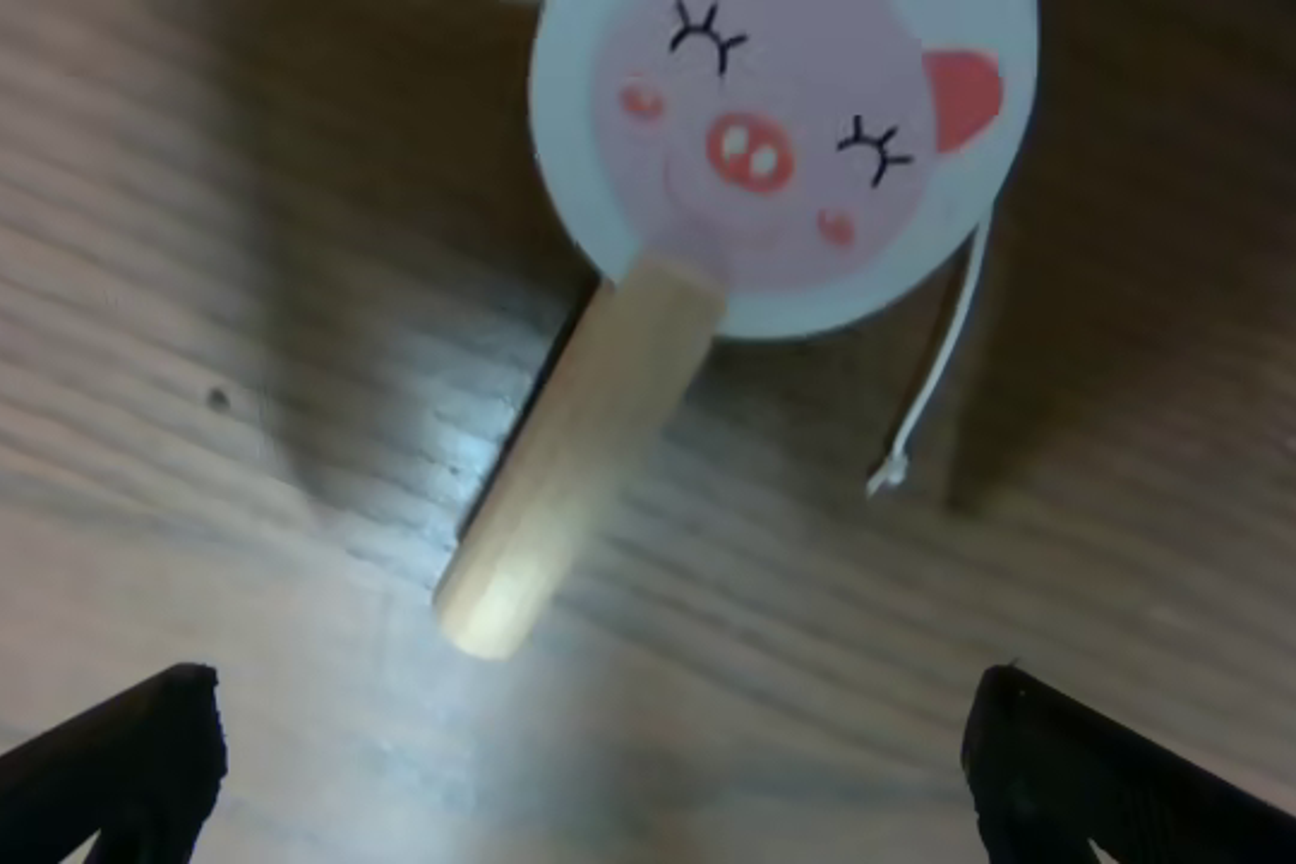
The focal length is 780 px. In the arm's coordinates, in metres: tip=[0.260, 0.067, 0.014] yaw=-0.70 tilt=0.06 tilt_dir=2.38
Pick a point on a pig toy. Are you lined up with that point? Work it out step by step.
Pig toy: pixel (781, 145)
Going straight down, the gripper lands at: (587, 577)
Gap right in the picture ≈ 0.020 m
Gap up in the picture ≈ 0.064 m
Picture right, in the arm's axes = (cos(yaw), sin(yaw)) = (cos(-0.70), sin(-0.70)) = (0.765, -0.644)
Picture up, in the arm's axes = (-sin(yaw), cos(yaw)) = (0.644, 0.765)
Move = gap right * picture right + gap up * picture up = 0.020 * (0.765, -0.644) + 0.064 * (0.644, 0.765) = (0.057, 0.036) m
Target = tip + move = (0.260, 0.067) + (0.057, 0.036) = (0.317, 0.103) m
Length of the move = sqrt(0.057^2 + 0.036^2) = 0.067 m
Lined up (within 0.02 m)? 0.067 >= 0.02, so no
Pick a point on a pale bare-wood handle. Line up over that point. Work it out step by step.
Pale bare-wood handle: pixel (577, 457)
Going straight down, the gripper lands at: (587, 577)
Gap right in the picture ≈ 0.000 m
Gap up in the picture ≈ 0.028 m
Picture right, in the arm's axes = (cos(yaw), sin(yaw)) = (cos(-0.70), sin(-0.70)) = (0.765, -0.644)
Picture up, in the arm's axes = (-sin(yaw), cos(yaw)) = (0.644, 0.765)
Move = gap right * picture right + gap up * picture up = 0.000 * (0.765, -0.644) + 0.028 * (0.644, 0.765) = (0.018, 0.021) m
Target = tip + move = (0.260, 0.067) + (0.018, 0.021) = (0.278, 0.088) m
Length of the move = sqrt(0.018^2 + 0.021^2) = 0.028 m
Lined up to begin with (within 0.02 m)? 0.028 >= 0.02, so no
